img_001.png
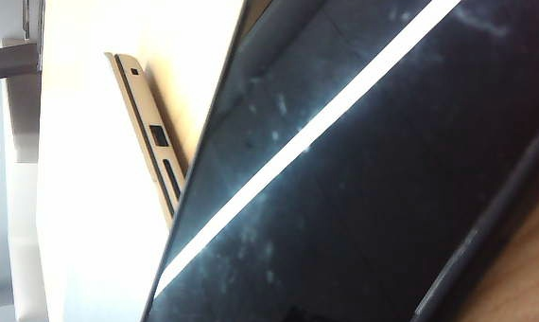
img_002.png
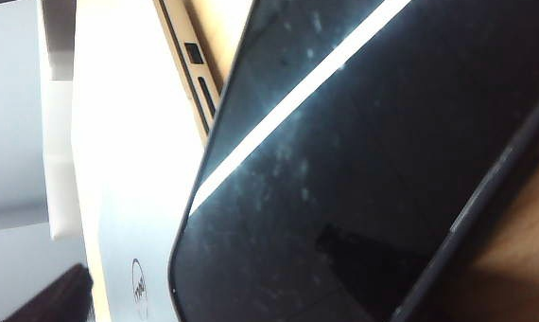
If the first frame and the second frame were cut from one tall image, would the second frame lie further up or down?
down
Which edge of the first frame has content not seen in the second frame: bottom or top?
top
